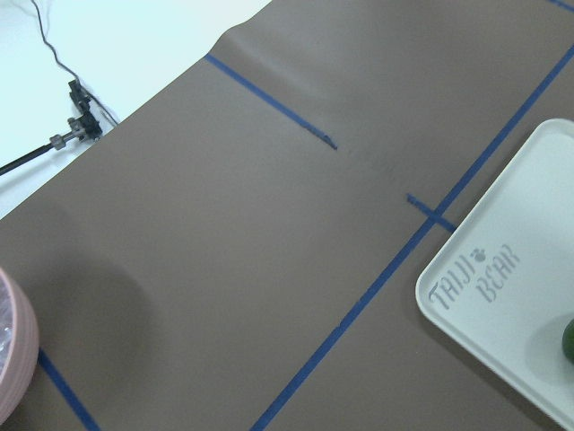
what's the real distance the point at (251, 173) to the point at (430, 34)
0.309 metres
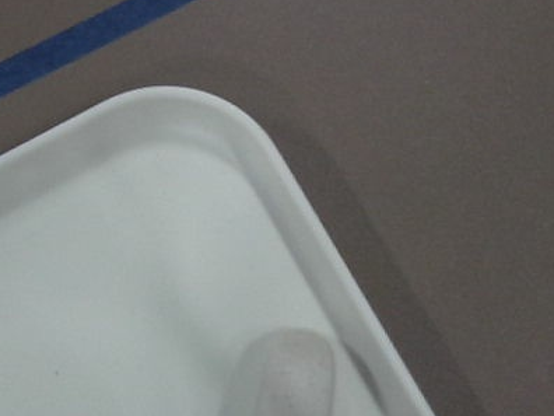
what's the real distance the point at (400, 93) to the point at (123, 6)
0.084 metres
